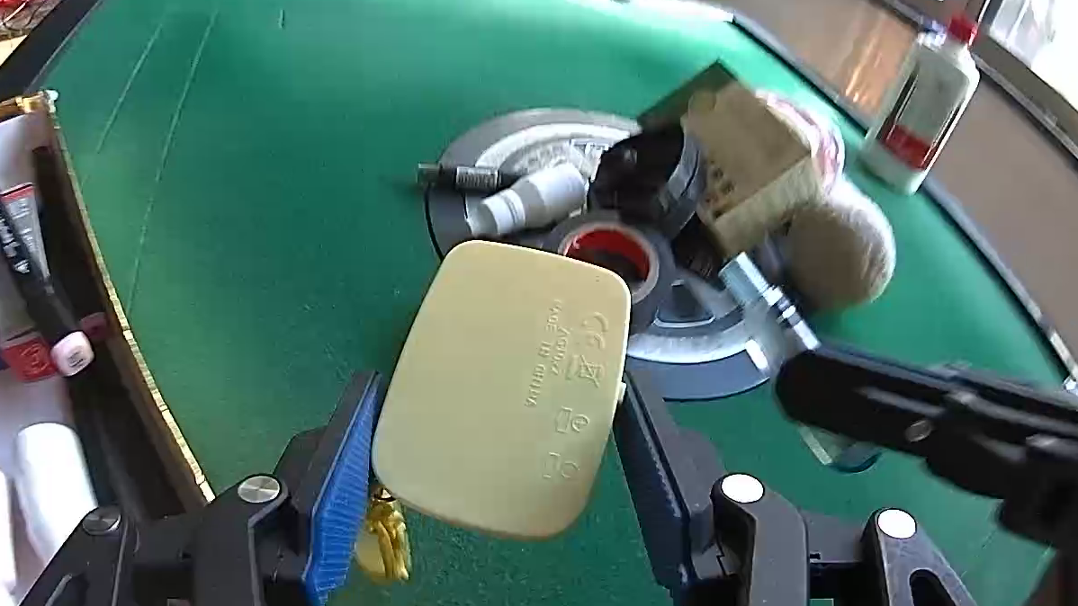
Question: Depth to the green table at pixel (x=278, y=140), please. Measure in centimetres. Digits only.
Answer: 29.7

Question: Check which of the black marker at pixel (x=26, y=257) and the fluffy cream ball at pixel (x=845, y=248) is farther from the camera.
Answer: fluffy cream ball

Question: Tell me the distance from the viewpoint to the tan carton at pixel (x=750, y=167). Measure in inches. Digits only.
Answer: 10.3

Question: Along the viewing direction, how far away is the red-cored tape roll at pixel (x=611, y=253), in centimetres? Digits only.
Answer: 25.5

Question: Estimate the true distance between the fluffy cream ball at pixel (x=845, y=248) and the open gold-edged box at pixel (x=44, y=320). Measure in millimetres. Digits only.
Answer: 354

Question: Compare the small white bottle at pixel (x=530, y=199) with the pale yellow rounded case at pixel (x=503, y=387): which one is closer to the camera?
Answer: pale yellow rounded case

